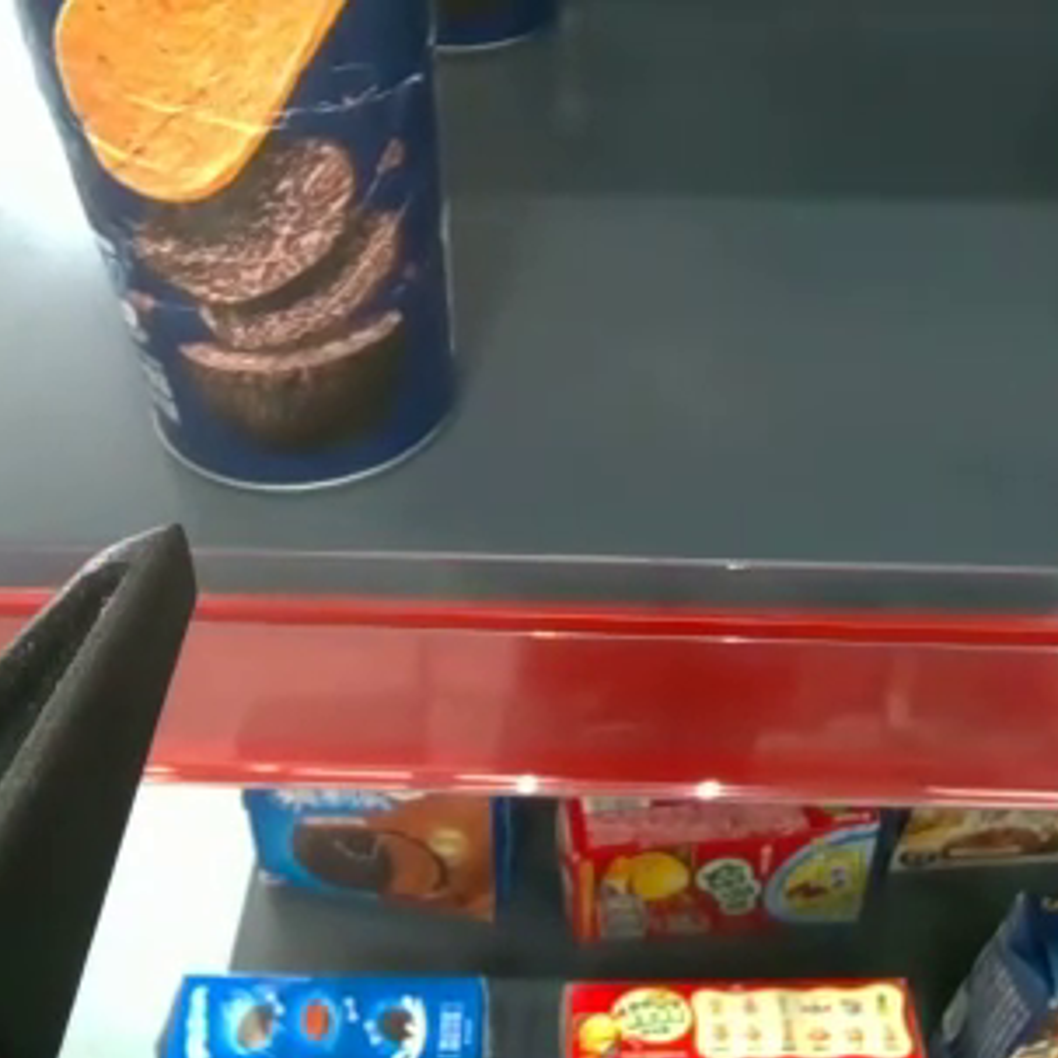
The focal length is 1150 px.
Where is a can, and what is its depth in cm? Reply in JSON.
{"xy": [246, 109], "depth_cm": 17.7}
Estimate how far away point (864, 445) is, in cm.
23.5
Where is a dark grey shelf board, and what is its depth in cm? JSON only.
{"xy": [975, 284], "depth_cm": 27.3}
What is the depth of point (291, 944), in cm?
58.9
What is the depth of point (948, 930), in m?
0.569
